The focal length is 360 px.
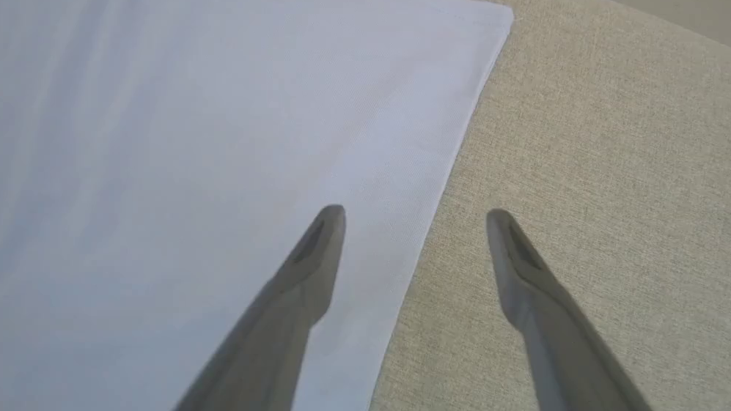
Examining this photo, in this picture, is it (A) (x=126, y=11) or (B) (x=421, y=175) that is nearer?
(B) (x=421, y=175)

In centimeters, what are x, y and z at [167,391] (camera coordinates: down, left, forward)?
(10.0, 10.6, 20.8)

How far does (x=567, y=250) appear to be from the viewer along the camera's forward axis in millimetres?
205

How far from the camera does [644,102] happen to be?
0.223 m

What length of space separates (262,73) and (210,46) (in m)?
0.042

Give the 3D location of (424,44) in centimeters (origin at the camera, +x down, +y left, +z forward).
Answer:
(-11.1, -4.1, 23.8)

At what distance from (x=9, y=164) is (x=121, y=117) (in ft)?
0.243

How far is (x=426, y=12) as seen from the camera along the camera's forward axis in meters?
0.244

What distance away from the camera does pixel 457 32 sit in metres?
0.239

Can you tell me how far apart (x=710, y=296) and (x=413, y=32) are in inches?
9.97

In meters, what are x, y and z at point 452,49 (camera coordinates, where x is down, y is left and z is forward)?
(-0.107, -0.059, 0.236)

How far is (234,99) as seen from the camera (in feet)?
0.764

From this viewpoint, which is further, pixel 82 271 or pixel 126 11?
pixel 126 11

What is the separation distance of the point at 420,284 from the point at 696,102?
23.3 centimetres

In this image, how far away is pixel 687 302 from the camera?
7.81 inches

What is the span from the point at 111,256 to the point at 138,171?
0.051 meters

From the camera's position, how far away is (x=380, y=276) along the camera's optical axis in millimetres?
207

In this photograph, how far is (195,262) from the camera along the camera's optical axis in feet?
0.709

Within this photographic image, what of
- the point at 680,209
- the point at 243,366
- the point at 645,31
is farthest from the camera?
the point at 645,31

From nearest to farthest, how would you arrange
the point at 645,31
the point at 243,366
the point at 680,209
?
the point at 243,366, the point at 680,209, the point at 645,31

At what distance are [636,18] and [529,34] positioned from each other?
0.300 ft

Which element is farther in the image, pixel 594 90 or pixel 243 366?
pixel 594 90

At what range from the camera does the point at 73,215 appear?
226mm
